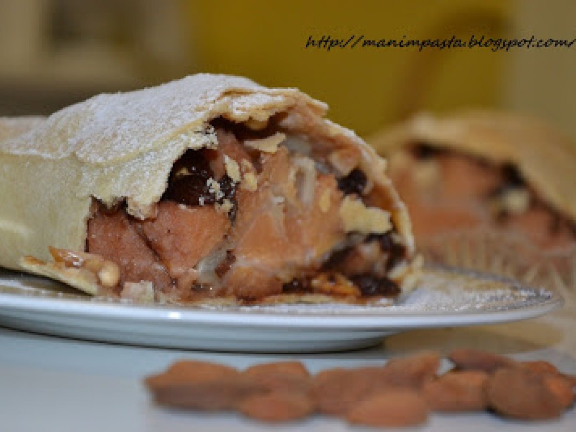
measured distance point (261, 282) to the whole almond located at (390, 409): 0.170 metres
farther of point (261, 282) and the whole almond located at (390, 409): point (261, 282)
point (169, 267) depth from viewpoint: 0.511 metres
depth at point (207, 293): 0.525 metres
